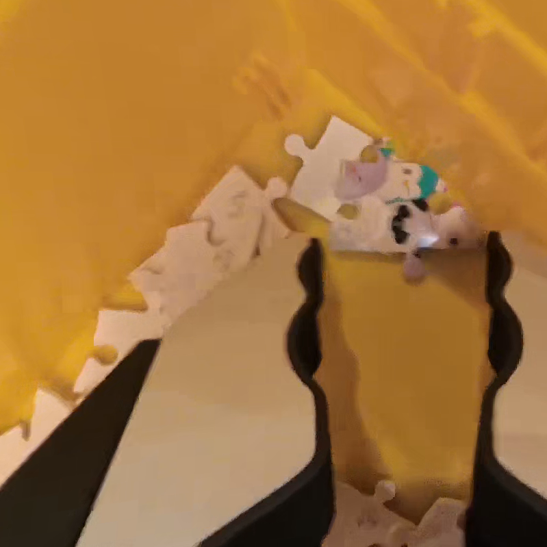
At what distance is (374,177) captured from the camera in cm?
14.0

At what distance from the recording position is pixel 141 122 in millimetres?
118

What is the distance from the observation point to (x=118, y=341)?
0.159m

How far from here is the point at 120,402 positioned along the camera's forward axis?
88 mm

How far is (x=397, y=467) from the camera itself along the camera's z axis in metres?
0.142

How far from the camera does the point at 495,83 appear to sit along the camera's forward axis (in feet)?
0.252
